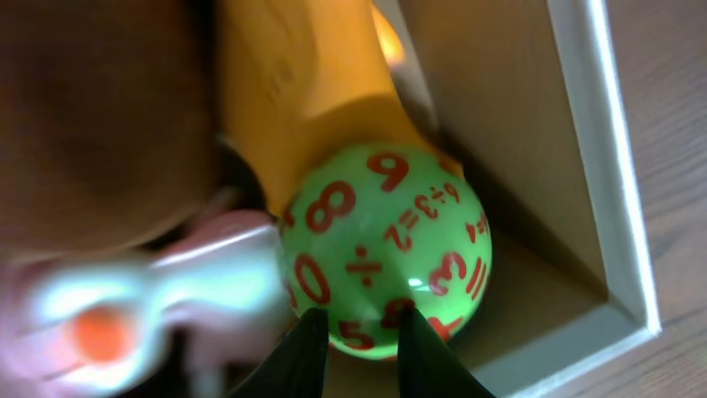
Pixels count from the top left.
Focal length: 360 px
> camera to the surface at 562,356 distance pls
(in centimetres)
Around 9.2 centimetres
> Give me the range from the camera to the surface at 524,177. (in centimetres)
Around 11.4 centimetres
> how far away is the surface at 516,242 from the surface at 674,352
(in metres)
Around 0.202 metres
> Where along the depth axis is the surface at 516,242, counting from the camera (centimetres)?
Around 13.7 centimetres
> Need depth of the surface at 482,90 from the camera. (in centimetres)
Around 11.8 centimetres
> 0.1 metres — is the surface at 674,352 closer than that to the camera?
No
